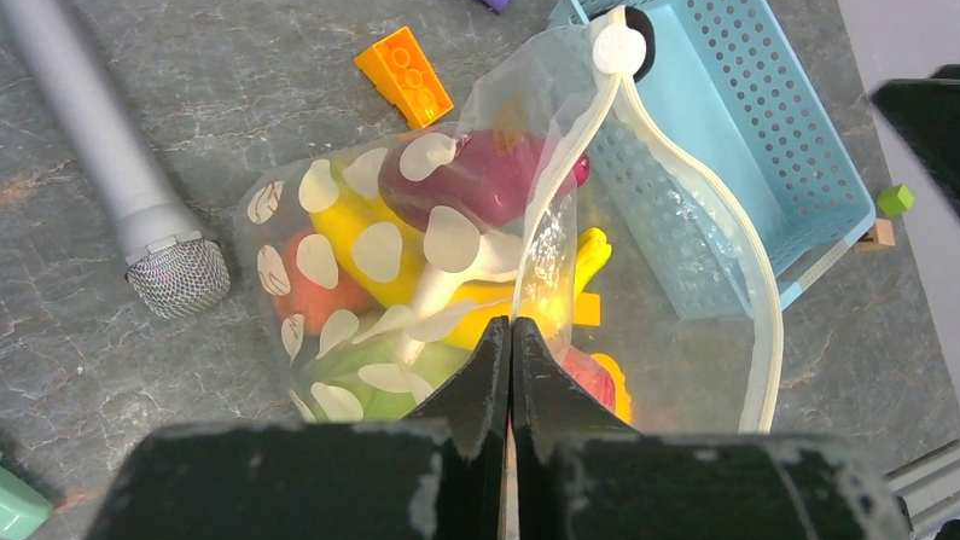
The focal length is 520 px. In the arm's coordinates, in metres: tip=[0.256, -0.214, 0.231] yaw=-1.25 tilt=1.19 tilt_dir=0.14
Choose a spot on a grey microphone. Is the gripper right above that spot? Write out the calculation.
Grey microphone: pixel (175, 271)
Spot straight below the gripper: (375, 376)
Offset right in the picture ≈ -0.113 m
Offset up in the picture ≈ 0.047 m
Picture right, in the arm's axes = (cos(yaw), sin(yaw)) = (cos(-1.25), sin(-1.25)) = (0.315, -0.949)
Picture up, in the arm's axes = (-sin(yaw), cos(yaw)) = (0.949, 0.315)
Move = offset right × picture right + offset up × picture up = -0.113 × (0.315, -0.949) + 0.047 × (0.949, 0.315) = (0.009, 0.122) m
Goal = tip + move = (0.256, -0.214) + (0.009, 0.122) = (0.265, -0.092) m
Length of the move = √(0.009² + 0.122²) = 0.122 m
Lined up (within 0.02 m)? 0.122 ≥ 0.02, so no
